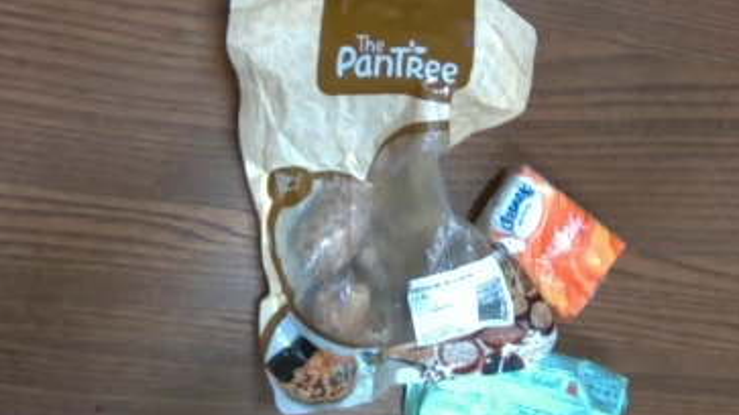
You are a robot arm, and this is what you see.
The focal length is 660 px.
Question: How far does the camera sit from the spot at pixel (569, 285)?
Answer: 34.8 cm

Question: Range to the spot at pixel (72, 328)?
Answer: 31.8 cm

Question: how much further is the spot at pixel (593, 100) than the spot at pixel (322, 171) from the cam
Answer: 7.1 cm

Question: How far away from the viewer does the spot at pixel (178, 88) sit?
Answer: 34.0 cm

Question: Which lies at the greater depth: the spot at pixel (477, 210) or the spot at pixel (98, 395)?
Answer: the spot at pixel (477, 210)

